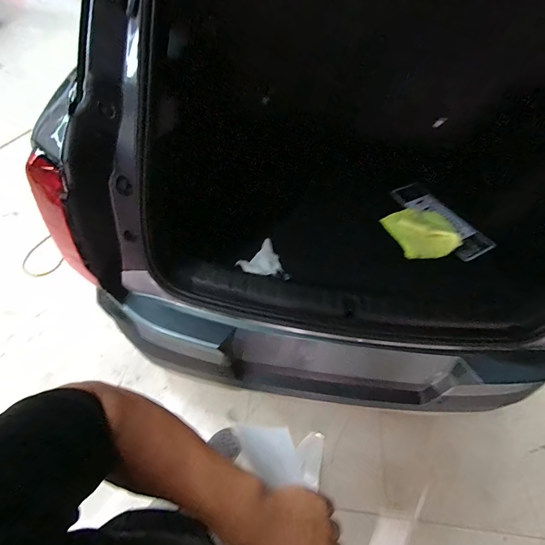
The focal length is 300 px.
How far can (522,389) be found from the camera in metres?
0.850

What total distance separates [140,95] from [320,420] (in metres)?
1.316

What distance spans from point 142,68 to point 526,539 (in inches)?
72.35

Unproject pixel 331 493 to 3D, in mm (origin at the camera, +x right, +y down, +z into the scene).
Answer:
(231, 866, 1167)

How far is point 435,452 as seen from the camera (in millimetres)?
1318

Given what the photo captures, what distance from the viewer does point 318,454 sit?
3.998 ft

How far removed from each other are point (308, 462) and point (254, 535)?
1071 mm

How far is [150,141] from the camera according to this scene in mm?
615

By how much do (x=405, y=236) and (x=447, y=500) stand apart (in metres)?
1.105

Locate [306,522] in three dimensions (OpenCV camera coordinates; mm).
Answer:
(34, 251, 298)

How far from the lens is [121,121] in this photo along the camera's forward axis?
1.944 ft

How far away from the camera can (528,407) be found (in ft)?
4.391

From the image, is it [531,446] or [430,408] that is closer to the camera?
[430,408]

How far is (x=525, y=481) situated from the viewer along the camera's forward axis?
125.5cm

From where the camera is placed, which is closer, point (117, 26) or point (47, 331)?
point (117, 26)

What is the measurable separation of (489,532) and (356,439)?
537 millimetres

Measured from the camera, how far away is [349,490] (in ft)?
3.917

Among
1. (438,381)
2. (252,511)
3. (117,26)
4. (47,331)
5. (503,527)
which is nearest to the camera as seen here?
(252,511)

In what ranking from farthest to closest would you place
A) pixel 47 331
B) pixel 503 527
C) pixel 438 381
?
pixel 47 331
pixel 503 527
pixel 438 381

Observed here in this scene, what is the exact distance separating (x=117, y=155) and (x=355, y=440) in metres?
1.322

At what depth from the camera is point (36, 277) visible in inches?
68.07

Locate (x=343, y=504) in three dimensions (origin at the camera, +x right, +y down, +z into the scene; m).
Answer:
(0.279, 0.916, 1.177)

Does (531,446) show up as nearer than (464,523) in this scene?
No
